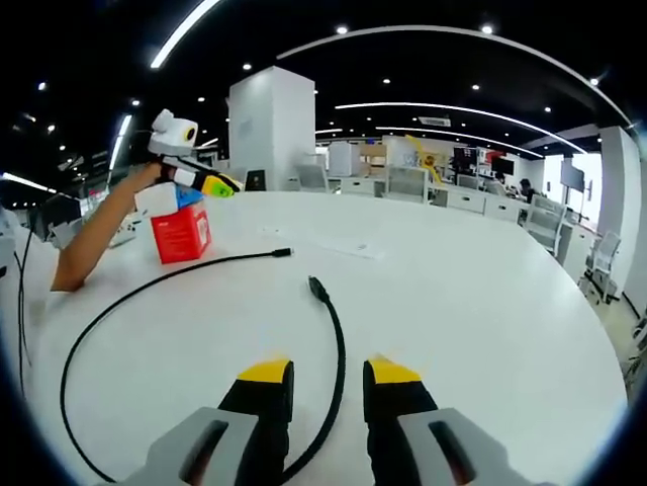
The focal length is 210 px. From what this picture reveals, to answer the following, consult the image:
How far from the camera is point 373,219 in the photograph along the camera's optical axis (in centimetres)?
55.0

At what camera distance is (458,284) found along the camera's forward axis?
0.819ft

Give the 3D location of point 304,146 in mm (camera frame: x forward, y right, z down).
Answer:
(2957, -313, -1670)

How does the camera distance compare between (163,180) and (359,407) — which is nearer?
(359,407)

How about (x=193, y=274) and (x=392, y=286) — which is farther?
(x=193, y=274)

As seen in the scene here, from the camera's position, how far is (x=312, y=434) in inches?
3.83

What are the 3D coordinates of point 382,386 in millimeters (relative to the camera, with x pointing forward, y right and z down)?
(74, 24, 54)

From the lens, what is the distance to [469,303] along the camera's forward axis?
8.28 inches

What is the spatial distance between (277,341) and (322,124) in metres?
6.059

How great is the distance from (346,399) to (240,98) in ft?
12.470

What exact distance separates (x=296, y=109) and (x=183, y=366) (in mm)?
3412

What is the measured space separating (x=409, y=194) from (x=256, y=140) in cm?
222.2

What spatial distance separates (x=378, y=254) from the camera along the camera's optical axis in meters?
0.341

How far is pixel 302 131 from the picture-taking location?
9.322 feet

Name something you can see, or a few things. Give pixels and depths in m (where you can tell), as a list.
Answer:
- red box [180, 231]: 0.305 m
- white power strip [345, 246]: 0.371 m
- white table [485, 304]: 0.204 m
- black data cable [341, 355]

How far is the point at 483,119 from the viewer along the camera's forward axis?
3.650 metres

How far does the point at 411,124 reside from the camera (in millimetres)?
4730

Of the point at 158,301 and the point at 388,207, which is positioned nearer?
the point at 158,301
